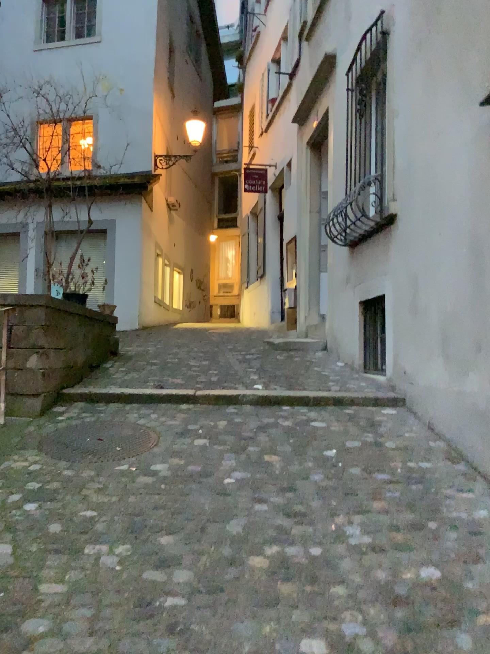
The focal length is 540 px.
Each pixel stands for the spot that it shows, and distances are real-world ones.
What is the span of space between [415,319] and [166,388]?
2092 mm

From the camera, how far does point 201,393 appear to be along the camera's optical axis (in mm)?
4484

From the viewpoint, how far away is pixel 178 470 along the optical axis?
3031 millimetres

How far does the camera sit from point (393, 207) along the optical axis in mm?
4711

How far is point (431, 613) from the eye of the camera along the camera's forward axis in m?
1.95

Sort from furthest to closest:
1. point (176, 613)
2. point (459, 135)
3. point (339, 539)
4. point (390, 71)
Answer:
1. point (390, 71)
2. point (459, 135)
3. point (339, 539)
4. point (176, 613)

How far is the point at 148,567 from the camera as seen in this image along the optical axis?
2109 mm

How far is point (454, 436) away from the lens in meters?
3.33

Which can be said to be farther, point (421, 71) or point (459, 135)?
point (421, 71)

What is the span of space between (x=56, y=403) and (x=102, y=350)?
0.98 metres

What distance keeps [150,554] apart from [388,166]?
3827 millimetres

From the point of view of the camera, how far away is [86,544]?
2.23 m

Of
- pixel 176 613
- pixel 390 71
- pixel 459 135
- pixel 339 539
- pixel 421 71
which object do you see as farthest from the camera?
pixel 390 71

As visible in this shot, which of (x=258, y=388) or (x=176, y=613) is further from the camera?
(x=258, y=388)

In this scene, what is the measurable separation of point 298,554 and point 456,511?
916 mm

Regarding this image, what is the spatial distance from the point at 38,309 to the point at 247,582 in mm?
2723

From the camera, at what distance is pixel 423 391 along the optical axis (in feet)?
12.9

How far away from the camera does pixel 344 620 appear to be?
1896 millimetres

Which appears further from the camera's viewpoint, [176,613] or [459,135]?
[459,135]

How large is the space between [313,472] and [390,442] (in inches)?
30.9

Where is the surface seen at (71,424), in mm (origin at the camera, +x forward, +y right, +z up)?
(3672, -1170, -706)

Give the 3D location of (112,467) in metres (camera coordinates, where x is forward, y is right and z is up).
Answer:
(3.01, -0.73, -0.82)

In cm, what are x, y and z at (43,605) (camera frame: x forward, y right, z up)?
(185, -69, -98)
